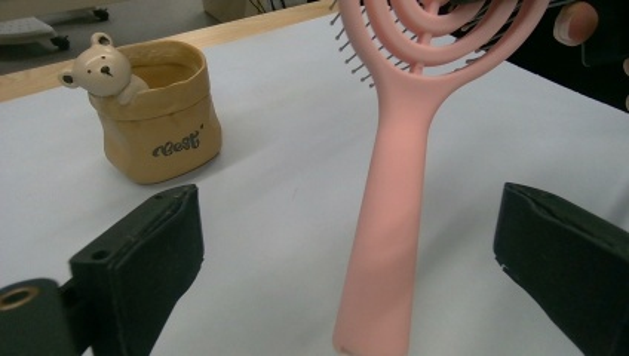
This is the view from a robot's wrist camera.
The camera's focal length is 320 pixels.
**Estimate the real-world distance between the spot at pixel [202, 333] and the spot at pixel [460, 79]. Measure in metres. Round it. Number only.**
0.18

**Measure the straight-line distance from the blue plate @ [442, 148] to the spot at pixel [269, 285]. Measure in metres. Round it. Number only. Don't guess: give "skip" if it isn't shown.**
skip

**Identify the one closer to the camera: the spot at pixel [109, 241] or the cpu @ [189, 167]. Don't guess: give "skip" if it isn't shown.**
skip

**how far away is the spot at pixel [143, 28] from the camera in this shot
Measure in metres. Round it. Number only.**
1.68

